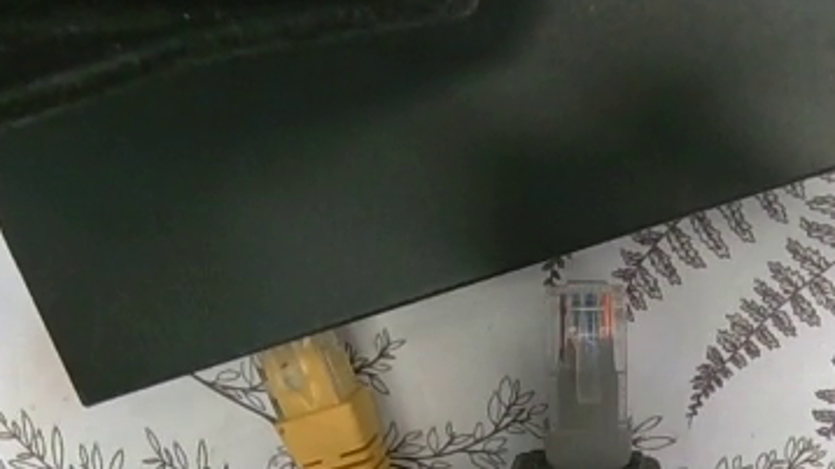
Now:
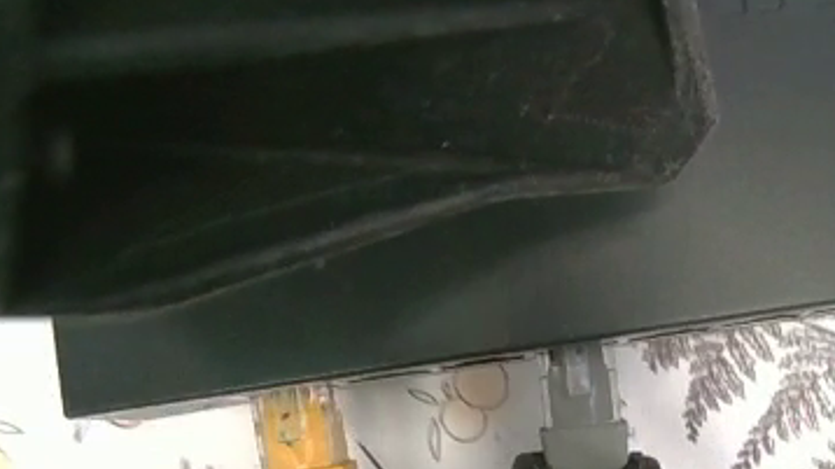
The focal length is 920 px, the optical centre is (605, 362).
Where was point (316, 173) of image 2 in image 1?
moved
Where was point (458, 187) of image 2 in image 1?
moved
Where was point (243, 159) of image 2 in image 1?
moved
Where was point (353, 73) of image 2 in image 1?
moved
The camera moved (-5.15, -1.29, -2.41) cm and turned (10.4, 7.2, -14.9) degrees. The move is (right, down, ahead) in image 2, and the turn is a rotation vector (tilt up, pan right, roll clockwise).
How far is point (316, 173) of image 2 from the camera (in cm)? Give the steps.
In image 1: it moved, so can't triangulate
Depth: about 8.3 cm
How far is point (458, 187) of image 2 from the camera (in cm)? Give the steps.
In image 1: it moved, so can't triangulate
Depth: about 9.3 cm
